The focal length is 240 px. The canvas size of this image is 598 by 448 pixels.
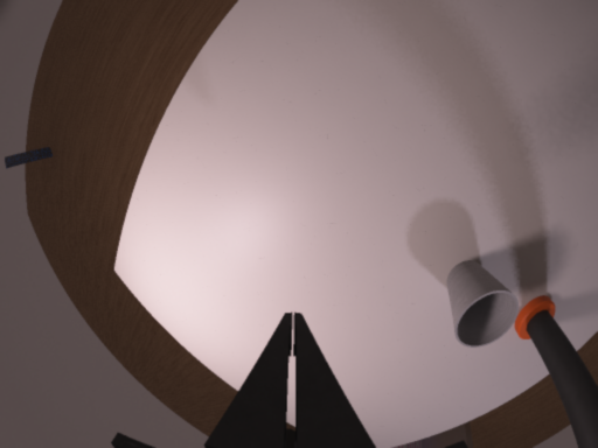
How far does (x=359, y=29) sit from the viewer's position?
23.2cm

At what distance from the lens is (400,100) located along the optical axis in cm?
25.1

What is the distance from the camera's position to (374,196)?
0.30 meters

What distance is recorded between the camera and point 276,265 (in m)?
0.38

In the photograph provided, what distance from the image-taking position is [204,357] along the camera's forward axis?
546 mm

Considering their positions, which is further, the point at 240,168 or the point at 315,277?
the point at 315,277

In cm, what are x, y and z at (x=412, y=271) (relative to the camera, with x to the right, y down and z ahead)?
(16.3, 6.8, 31.5)

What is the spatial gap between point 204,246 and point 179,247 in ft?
0.23

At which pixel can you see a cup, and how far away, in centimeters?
[486, 310], 24.7 centimeters

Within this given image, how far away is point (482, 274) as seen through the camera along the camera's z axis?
0.765 feet

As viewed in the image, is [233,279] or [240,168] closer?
[240,168]

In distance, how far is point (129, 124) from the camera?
1133 millimetres

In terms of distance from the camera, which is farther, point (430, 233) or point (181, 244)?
point (181, 244)

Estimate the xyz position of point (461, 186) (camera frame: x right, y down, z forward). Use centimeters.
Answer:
(21.1, -4.9, 26.0)

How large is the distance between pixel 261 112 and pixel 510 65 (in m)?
0.36

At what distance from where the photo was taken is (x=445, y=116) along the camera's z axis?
240 mm

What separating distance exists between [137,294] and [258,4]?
724mm

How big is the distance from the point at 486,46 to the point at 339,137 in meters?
0.25
